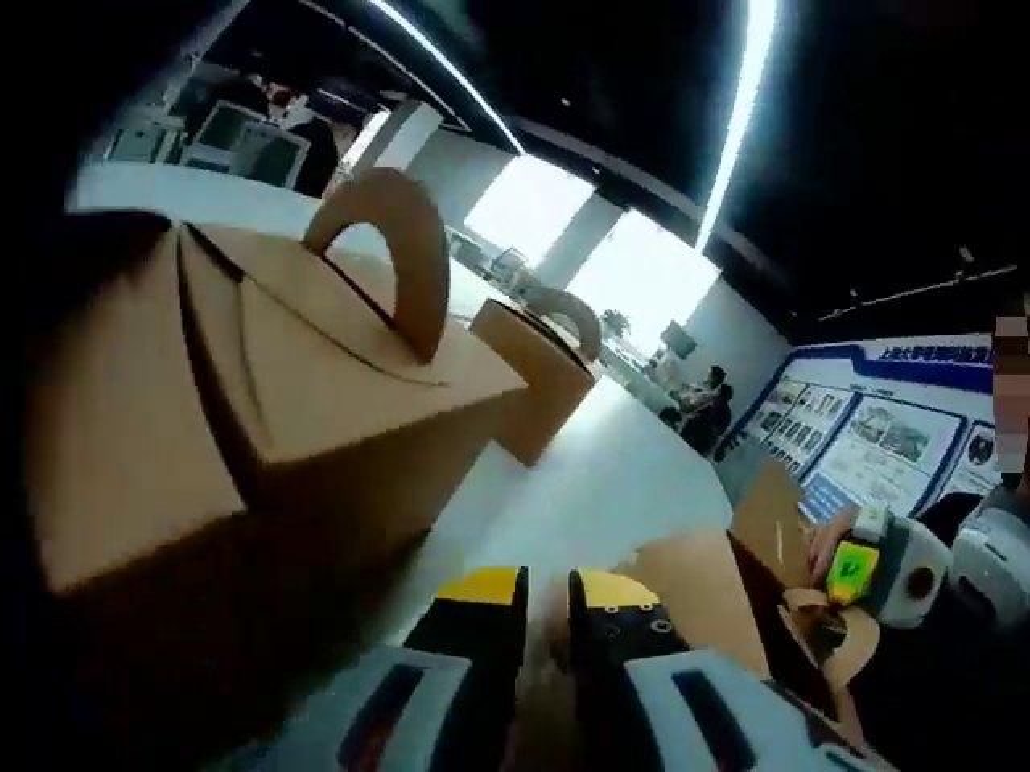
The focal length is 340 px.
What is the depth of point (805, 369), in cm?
295.5
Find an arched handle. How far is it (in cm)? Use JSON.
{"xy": [552, 304], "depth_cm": 26.8}
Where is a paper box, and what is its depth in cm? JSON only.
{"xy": [556, 369], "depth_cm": 23.2}
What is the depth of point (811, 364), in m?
2.852
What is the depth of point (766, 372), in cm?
383.6
